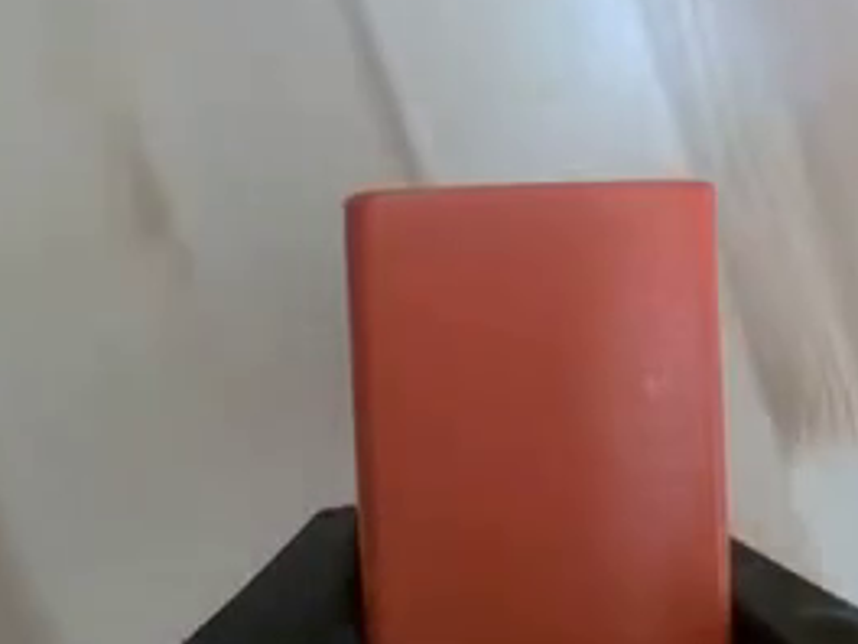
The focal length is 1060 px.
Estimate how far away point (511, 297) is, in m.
0.083
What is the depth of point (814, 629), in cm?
7.9
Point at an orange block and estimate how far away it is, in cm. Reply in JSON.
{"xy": [531, 291], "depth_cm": 8.3}
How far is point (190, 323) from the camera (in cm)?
18.6
